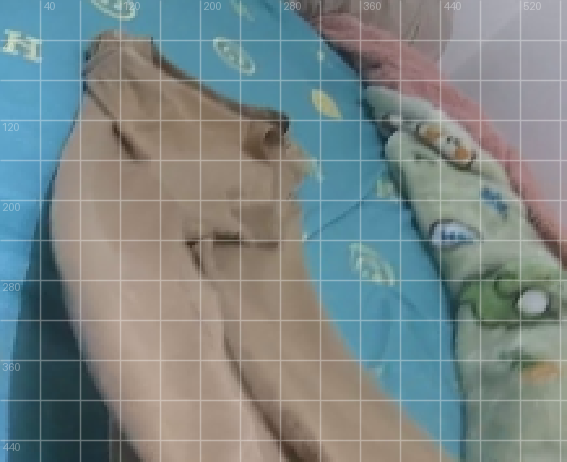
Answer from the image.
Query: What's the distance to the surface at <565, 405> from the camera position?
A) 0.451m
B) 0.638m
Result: B
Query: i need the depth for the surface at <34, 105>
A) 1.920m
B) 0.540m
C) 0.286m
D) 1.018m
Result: B
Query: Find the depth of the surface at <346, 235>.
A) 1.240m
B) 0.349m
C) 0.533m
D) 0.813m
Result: D
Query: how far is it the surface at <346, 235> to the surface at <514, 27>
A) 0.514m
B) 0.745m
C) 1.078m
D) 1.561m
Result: C
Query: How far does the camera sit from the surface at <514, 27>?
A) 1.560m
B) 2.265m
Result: A
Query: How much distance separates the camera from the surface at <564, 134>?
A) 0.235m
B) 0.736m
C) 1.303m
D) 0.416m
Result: C
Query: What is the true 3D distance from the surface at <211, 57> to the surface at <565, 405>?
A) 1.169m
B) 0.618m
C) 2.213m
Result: B
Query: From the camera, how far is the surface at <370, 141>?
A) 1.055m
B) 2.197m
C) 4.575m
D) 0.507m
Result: A
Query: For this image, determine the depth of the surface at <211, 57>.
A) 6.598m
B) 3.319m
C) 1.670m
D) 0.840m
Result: D
